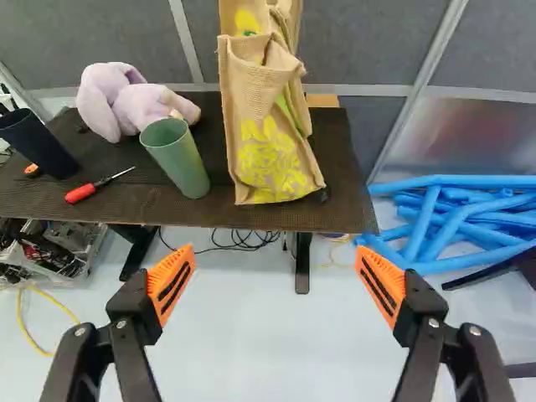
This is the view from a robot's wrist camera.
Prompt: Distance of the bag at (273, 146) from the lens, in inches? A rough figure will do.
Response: The camera is 12 inches from the bag at (273, 146).

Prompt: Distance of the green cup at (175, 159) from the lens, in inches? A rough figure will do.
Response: The camera is 15 inches from the green cup at (175, 159).

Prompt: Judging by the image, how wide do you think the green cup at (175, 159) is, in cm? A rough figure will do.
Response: The green cup at (175, 159): about 8 centimeters.

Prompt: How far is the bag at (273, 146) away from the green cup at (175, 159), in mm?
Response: 202 millimeters

